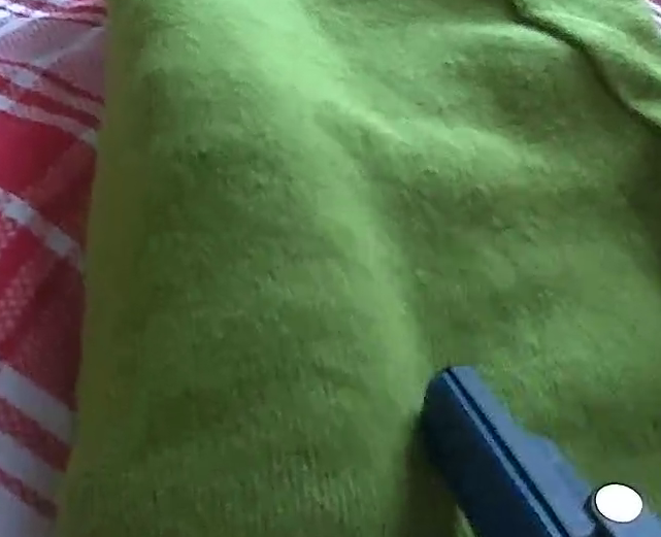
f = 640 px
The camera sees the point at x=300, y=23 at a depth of 17 cm.
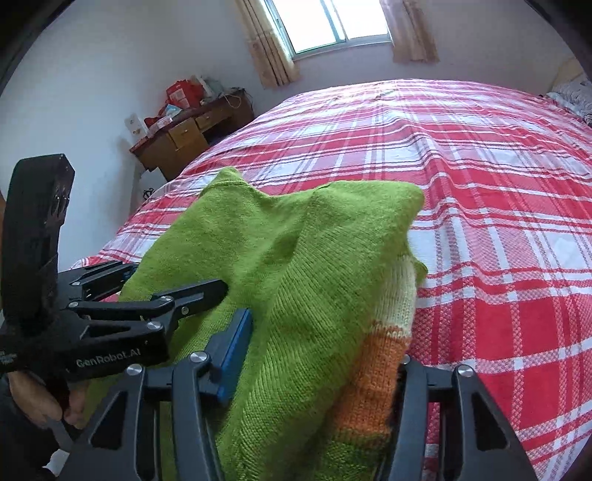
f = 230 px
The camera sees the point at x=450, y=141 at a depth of 22 cm.
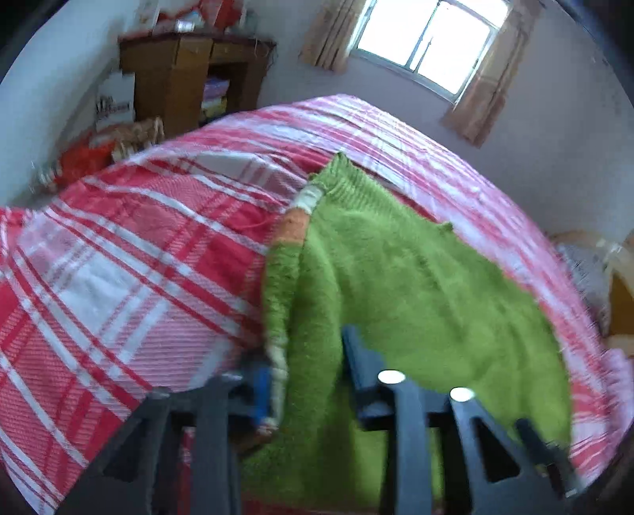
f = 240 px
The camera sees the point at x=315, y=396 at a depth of 8 cm.
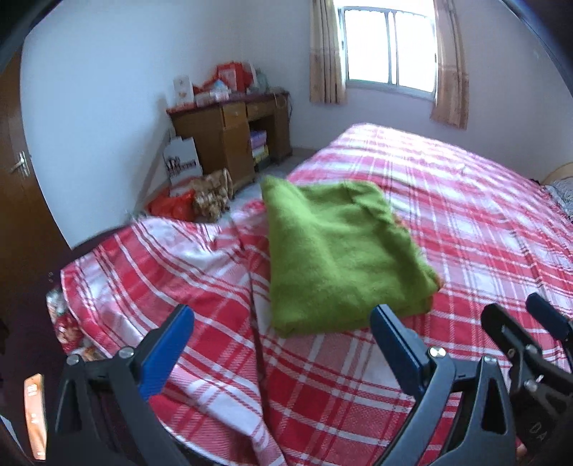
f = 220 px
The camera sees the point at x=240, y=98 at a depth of 134 cm.
